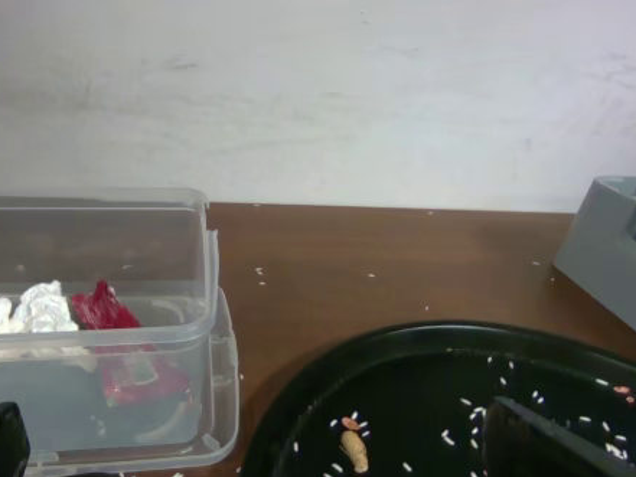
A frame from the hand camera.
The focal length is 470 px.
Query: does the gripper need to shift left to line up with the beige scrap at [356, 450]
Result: No.
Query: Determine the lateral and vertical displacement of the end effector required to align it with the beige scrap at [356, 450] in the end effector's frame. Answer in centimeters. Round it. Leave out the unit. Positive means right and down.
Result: (6, 16)
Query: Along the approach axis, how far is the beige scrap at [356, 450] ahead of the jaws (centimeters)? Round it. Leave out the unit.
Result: 14
